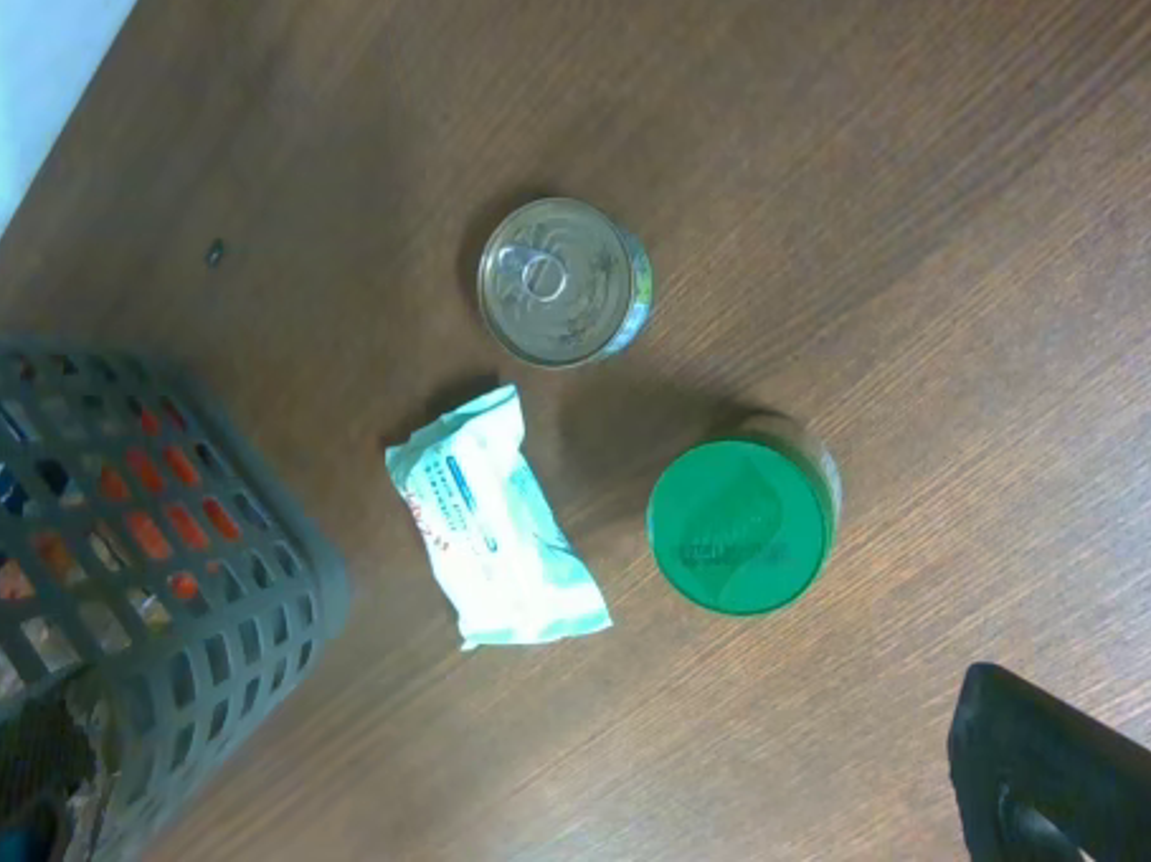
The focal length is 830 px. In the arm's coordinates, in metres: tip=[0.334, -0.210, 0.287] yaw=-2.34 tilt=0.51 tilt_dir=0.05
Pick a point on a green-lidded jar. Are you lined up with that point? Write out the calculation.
Green-lidded jar: pixel (746, 493)
Where the gripper would land: (771, 451)
Error right in the picture ≈ -0.008 m
Error up in the picture ≈ -0.016 m
Picture right, in the arm's axes = (cos(yaw), sin(yaw)) = (cos(-2.34), sin(-2.34)) = (-0.696, -0.718)
Picture up, in the arm's axes = (-sin(yaw), cos(yaw)) = (0.718, -0.696)
Move = error right * picture right + error up * picture up = -0.008 * (-0.696, -0.718) + (-0.016) * (0.718, -0.696) = (-0.006, 0.017) m
Target = tip + move = (0.334, -0.210) + (-0.006, 0.017) = (0.328, -0.193) m
Length of the move = sqrt((-0.006)^2 + 0.017^2) = 0.018 m
Lined up (within 0.02 m)? 0.018 < 0.02, so yes
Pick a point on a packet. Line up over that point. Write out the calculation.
Packet: pixel (510, 571)
Where the gripper would land: (771, 451)
Error right in the picture ≈ -0.121 m
Error up in the picture ≈ -0.070 m
Picture right, in the arm's axes = (cos(yaw), sin(yaw)) = (cos(-2.34), sin(-2.34)) = (-0.696, -0.718)
Picture up, in the arm's axes = (-sin(yaw), cos(yaw)) = (0.718, -0.696)
Move = error right * picture right + error up * picture up = -0.121 * (-0.696, -0.718) + (-0.070) * (0.718, -0.696) = (0.034, 0.136) m
Target = tip + move = (0.334, -0.210) + (0.034, 0.136) = (0.368, -0.074) m
Length of the move = sqrt(0.034^2 + 0.136^2) = 0.140 m
Lined up already (within 0.02 m)? 0.140 >= 0.02, so no
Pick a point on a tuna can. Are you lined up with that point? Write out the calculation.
Tuna can: pixel (566, 280)
Where the gripper would land: (771, 451)
Error right in the picture ≈ -0.097 m
Error up in the picture ≈ 0.064 m
Picture right, in the arm's axes = (cos(yaw), sin(yaw)) = (cos(-2.34), sin(-2.34)) = (-0.696, -0.718)
Picture up, in the arm's axes = (-sin(yaw), cos(yaw)) = (0.718, -0.696)
Move = error right * picture right + error up * picture up = -0.097 * (-0.696, -0.718) + 0.064 * (0.718, -0.696) = (0.113, 0.025) m
Target = tip + move = (0.334, -0.210) + (0.113, 0.025) = (0.447, -0.185) m
Length of the move = sqrt(0.113^2 + 0.025^2) = 0.116 m
Lined up (within 0.02 m)? 0.116 >= 0.02, so no
